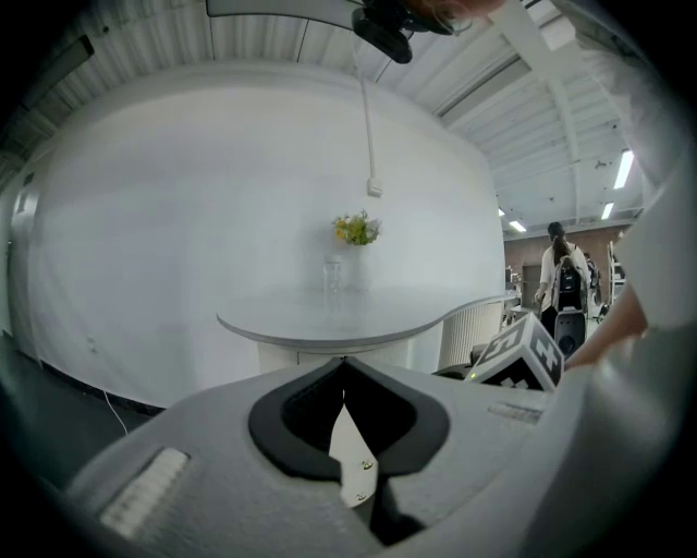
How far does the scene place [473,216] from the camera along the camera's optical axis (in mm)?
1335

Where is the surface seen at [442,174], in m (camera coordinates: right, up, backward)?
(0.846, 0.900, -1.190)

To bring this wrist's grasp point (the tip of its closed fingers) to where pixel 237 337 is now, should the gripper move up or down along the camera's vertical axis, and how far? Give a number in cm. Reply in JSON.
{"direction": "down", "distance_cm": 22.6}

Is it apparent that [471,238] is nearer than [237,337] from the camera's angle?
No

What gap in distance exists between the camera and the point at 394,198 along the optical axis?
0.981m

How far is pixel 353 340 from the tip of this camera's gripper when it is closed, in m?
0.060

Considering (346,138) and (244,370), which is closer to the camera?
(244,370)

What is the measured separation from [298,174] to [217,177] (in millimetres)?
427

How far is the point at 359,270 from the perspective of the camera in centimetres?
87.9

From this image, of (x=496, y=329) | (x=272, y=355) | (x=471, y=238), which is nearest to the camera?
(x=272, y=355)

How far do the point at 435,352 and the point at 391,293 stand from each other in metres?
0.675

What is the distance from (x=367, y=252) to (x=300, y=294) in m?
0.444

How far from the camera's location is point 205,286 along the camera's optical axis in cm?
61.6

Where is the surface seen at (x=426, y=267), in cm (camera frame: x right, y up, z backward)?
(54.6, 6.5, -105.8)

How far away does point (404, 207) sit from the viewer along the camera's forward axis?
1.007 metres

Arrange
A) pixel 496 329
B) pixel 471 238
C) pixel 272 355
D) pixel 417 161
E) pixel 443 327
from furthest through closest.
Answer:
pixel 471 238 → pixel 417 161 → pixel 443 327 → pixel 496 329 → pixel 272 355

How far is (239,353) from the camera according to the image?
2.152 ft

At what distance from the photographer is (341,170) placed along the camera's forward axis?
85.7cm

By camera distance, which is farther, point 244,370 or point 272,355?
point 244,370

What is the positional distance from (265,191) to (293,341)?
0.819m

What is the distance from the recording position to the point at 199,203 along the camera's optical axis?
601 millimetres

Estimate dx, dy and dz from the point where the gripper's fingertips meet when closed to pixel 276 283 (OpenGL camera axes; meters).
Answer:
(-0.336, 0.021, -0.622)

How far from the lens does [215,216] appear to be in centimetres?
63.2

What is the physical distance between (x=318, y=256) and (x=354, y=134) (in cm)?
87.7

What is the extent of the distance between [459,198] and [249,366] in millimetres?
1978

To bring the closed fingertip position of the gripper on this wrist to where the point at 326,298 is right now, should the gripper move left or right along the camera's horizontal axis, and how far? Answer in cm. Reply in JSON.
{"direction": "left", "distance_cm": 9.0}

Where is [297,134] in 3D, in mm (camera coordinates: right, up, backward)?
(-285, 838, -767)
